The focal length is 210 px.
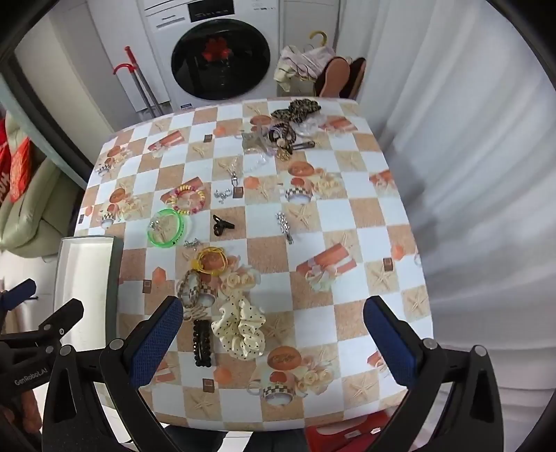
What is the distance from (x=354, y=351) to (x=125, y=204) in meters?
0.543

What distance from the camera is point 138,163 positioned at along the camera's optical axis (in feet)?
1.430

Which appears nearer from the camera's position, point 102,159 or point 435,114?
point 435,114

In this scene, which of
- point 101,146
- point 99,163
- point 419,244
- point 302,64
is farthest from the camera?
point 101,146

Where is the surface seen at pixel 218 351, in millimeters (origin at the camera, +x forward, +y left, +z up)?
(302, 87, -183)

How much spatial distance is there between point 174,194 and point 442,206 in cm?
66.5

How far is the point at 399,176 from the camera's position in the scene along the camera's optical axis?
58.9 cm

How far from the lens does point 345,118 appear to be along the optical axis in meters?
0.474

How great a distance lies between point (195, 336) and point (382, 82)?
0.908 m

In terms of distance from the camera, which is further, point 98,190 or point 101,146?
point 101,146

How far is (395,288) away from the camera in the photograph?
0.332 meters

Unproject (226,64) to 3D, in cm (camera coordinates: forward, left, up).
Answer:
(77.3, 22.3, 84.5)

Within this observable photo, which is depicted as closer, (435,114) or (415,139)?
(435,114)

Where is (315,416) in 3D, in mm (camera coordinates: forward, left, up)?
(255, -71, -292)

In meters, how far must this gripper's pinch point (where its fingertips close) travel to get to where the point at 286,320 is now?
0.214

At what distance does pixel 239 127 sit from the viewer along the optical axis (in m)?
0.460

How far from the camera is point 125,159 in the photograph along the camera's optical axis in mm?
443

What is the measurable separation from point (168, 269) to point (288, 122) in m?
0.396

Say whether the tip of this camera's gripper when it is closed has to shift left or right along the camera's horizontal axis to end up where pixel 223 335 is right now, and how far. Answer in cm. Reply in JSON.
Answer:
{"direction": "left", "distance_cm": 7.2}

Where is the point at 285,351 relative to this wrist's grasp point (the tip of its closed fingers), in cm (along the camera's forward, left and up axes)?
(17.4, -2.0, -14.2)

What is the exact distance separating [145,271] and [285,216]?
281 millimetres

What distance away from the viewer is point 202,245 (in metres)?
0.365

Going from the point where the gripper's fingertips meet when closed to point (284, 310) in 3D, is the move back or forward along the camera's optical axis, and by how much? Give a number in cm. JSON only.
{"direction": "forward", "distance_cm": 19.7}

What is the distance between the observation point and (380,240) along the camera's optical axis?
364 millimetres

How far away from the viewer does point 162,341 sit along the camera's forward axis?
0.081m

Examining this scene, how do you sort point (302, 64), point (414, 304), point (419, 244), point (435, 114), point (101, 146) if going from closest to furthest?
point (414, 304) < point (435, 114) < point (419, 244) < point (302, 64) < point (101, 146)

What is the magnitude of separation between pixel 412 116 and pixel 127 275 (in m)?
0.808
